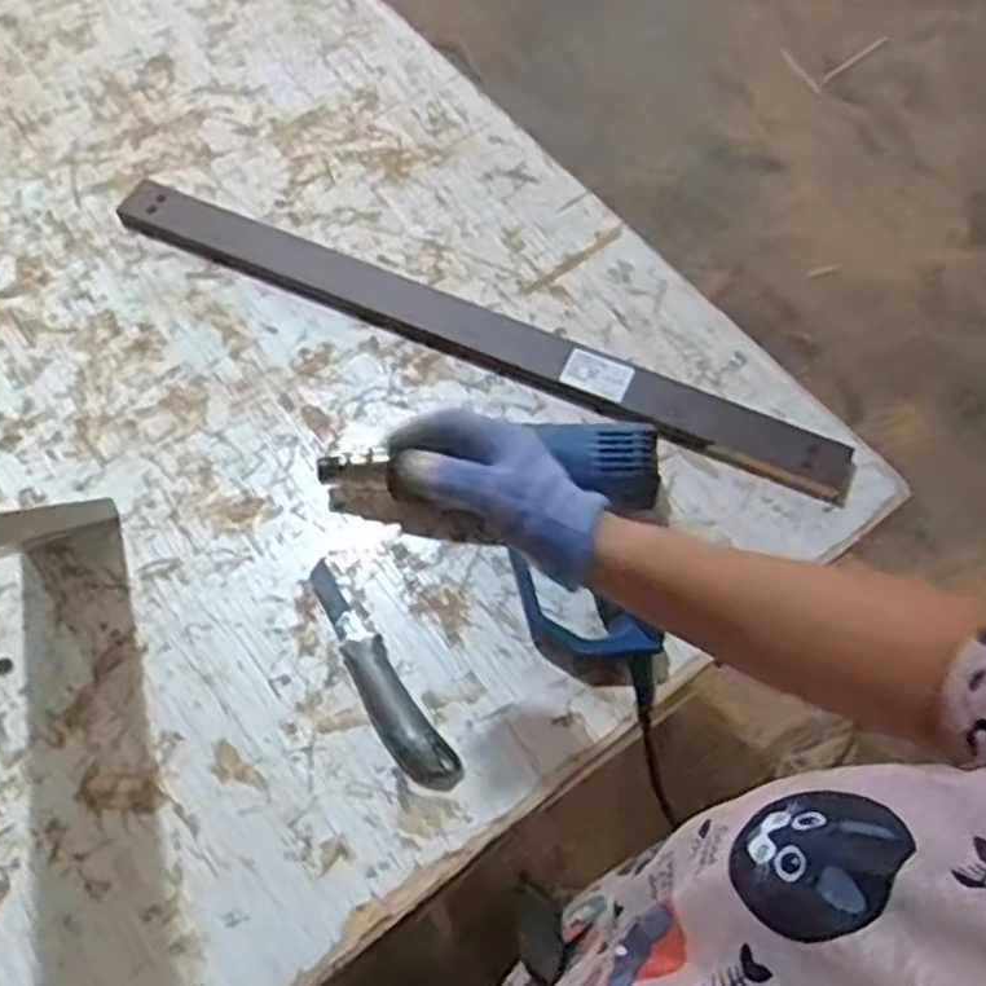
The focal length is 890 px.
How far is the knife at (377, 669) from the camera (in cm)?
70.0
